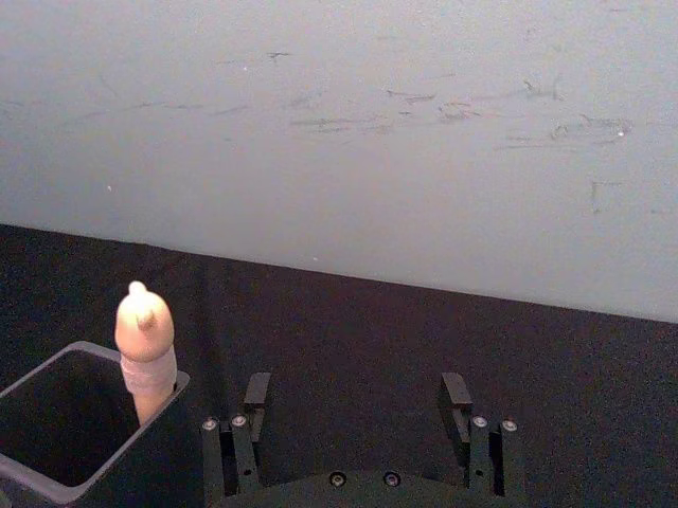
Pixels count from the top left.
For the surface at column 109, row 142 versus the spoon at pixel column 144, row 341, closer to the camera is the spoon at pixel column 144, row 341.
The z-distance from the camera to the surface at column 221, row 196 is 47.3cm.
In the real scene, the surface at column 473, row 205 and the spoon at pixel column 144, row 341 are separated by 30.6cm, point to point.
The estimated depth of the surface at column 640, row 342 from the camera is 32.3cm.
Going straight from the surface at column 631, row 250 to the surface at column 221, row 196 covers 40.0cm.
The distance from the surface at column 640, row 342 to the surface at column 319, row 487 is 33.1cm.
The camera is separated from the surface at column 319, row 487 by 9.7cm.
